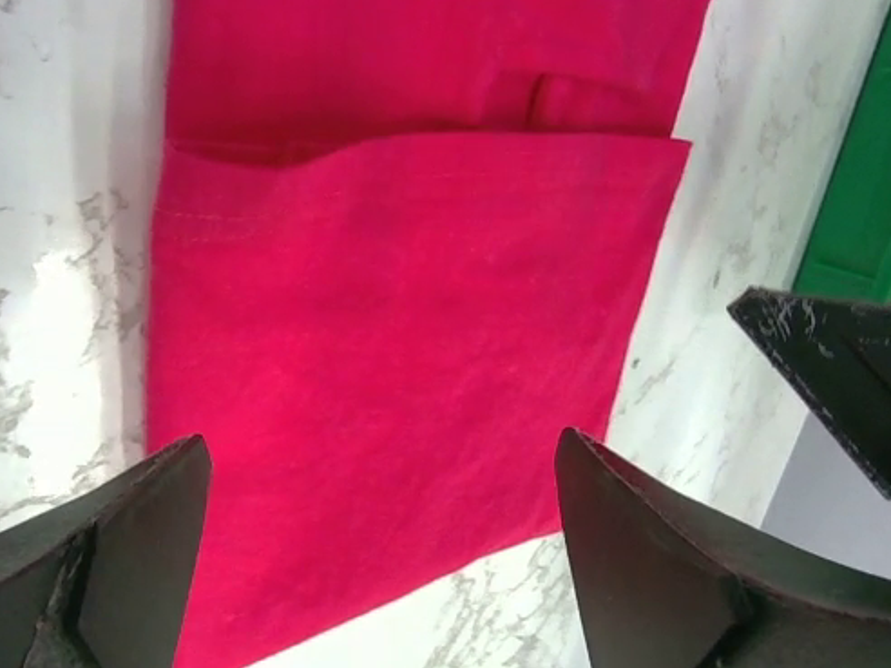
Q: Give the along-axis distance from the fingertip plane to the crimson cloth located at (406, 229).
A: Estimated 0.097m.
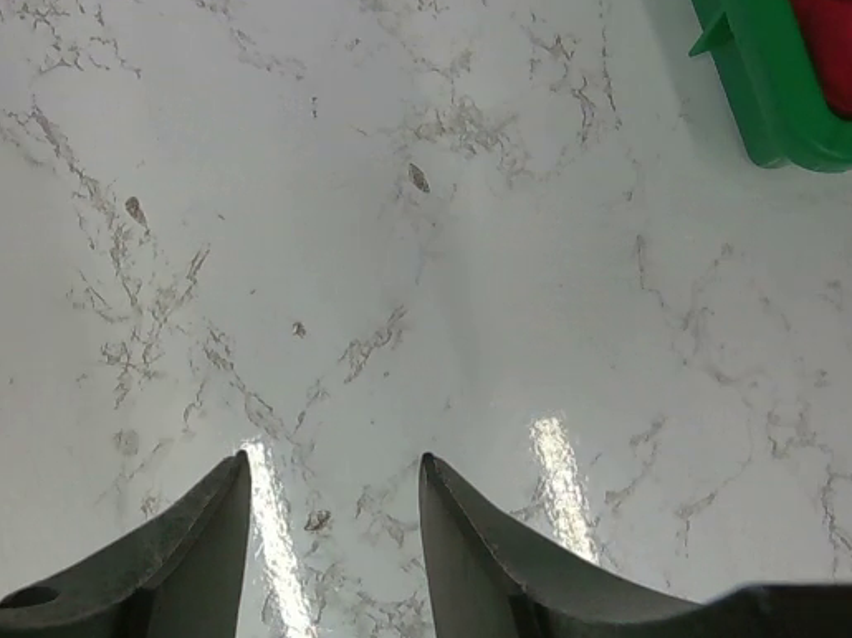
Q: Give the along-axis distance from the fingertip plane to the green bin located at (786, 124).
A: Estimated 0.096m.
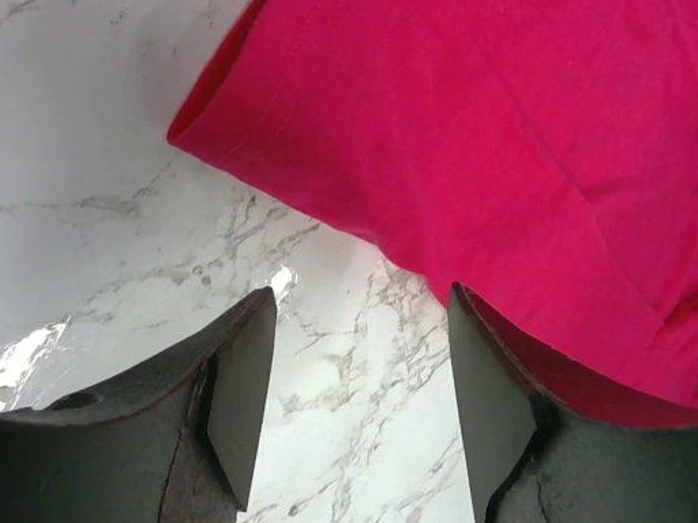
Q: Give the along-axis distance from the fingertip plane to the crimson cloth located at (486, 89).
A: Estimated 0.115m.
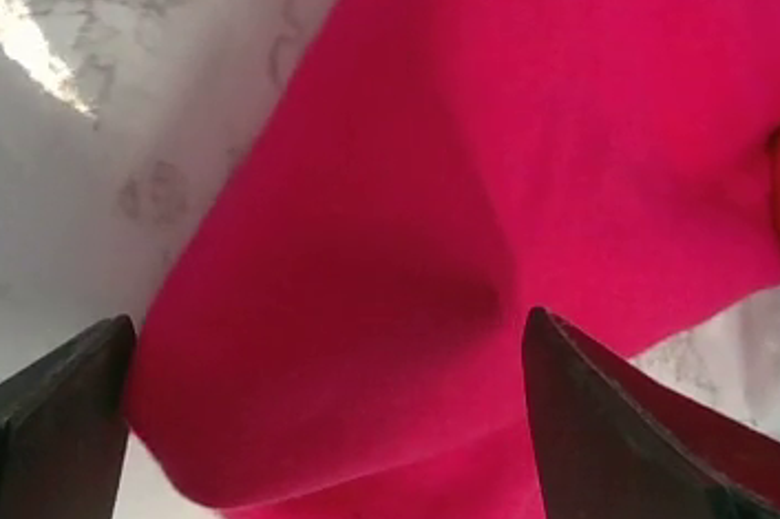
Q: Give the along-axis distance from the fingertip plane to the cloth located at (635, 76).
A: Estimated 0.061m.
